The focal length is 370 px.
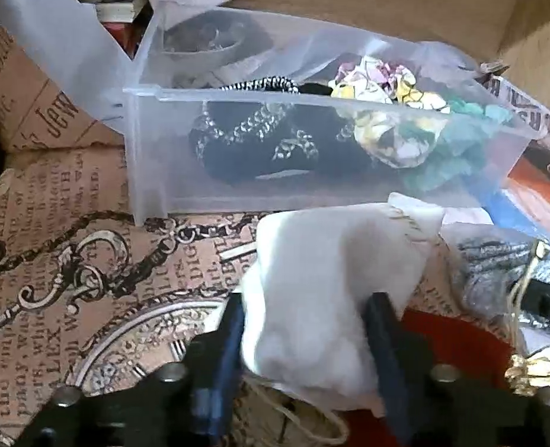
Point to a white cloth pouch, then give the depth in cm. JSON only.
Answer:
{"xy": [326, 279], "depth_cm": 11.2}

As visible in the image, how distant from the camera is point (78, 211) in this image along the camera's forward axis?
19.1cm

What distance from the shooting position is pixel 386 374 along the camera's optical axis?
0.283 feet

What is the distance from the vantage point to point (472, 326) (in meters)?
0.151

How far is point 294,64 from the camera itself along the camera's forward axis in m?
0.332

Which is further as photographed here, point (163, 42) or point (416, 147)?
point (163, 42)

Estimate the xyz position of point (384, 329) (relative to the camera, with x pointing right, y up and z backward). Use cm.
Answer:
(3.0, -3.0, -9.6)

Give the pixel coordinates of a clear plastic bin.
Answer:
(166, 160)

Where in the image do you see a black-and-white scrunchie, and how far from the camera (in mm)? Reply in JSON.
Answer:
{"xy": [261, 130], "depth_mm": 162}

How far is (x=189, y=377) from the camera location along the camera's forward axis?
7.9 cm

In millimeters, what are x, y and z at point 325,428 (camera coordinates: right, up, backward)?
(18, -81, -126)

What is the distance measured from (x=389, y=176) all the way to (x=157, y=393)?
17.7cm

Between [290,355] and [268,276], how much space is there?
0.084 ft

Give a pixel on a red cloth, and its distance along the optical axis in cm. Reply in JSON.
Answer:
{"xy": [452, 344], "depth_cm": 14.6}

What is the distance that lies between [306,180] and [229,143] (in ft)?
0.170

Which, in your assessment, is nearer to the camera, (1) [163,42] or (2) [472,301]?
(2) [472,301]

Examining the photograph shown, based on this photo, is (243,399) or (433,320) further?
(433,320)

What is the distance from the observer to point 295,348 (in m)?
0.102

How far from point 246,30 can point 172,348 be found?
25.1cm

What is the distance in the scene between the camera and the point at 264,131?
0.535 feet

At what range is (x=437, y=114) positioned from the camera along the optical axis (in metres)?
0.173
